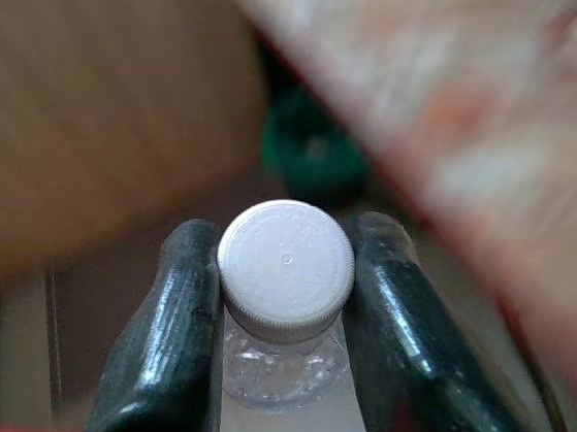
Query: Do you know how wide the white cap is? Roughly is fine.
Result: Around 26 mm
